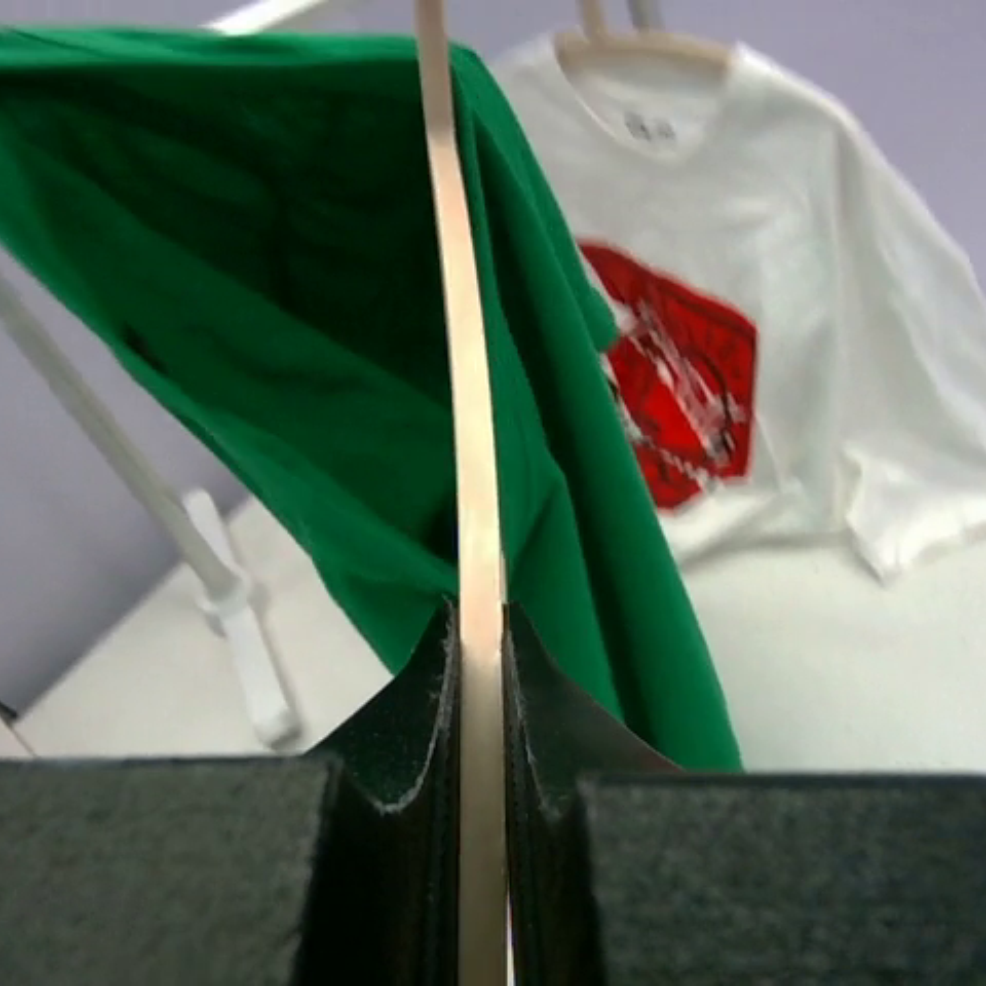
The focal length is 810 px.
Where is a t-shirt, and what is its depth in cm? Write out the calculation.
Pixel: (816, 374)
Opposite edges: (725, 72), (905, 569)
Apparent span = √((905 − 725)² + (569 − 72)²) = 529 px
True span ≈ 33.7 cm
Distance = focal length × true span ÷ apparent span = 810 × 33.7 ÷ 529 = 51.6 cm
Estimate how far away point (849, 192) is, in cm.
45.1
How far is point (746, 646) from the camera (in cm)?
54.6
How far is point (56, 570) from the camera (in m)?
0.800
